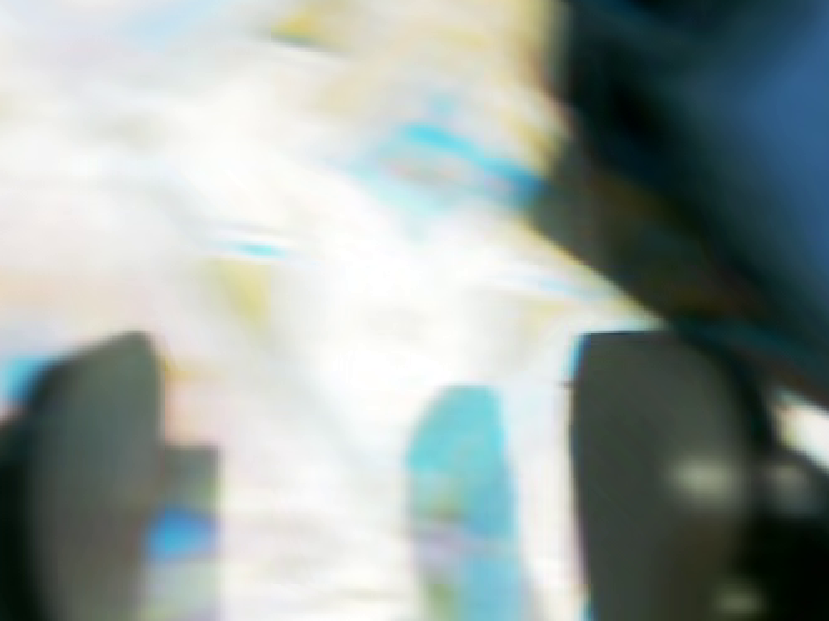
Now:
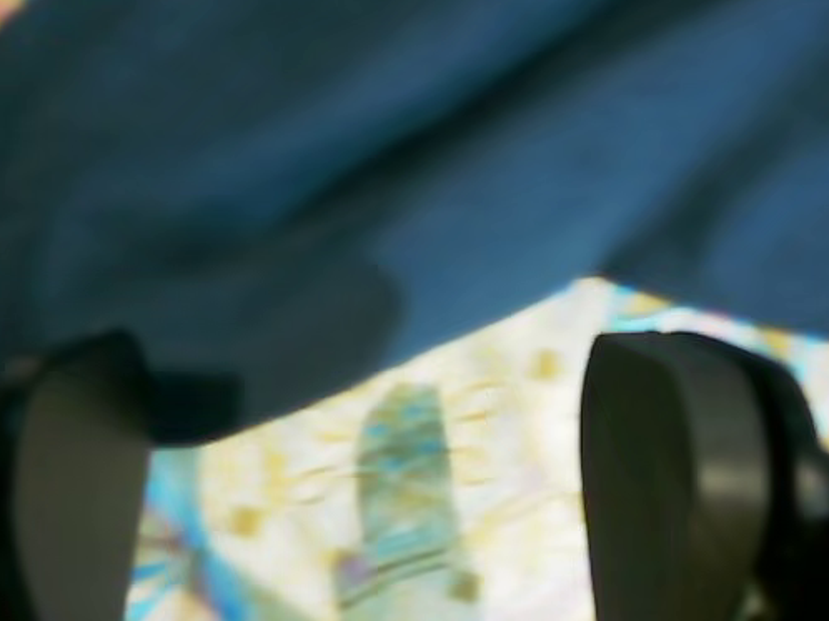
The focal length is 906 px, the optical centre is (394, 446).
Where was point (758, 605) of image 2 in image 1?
on the gripper
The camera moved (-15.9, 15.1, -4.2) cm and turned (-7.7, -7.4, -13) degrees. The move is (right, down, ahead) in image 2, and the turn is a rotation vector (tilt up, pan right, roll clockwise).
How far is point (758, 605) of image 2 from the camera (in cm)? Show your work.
In image 1: it moves with the camera, so can't triangulate
Estimated depth: about 8.3 cm
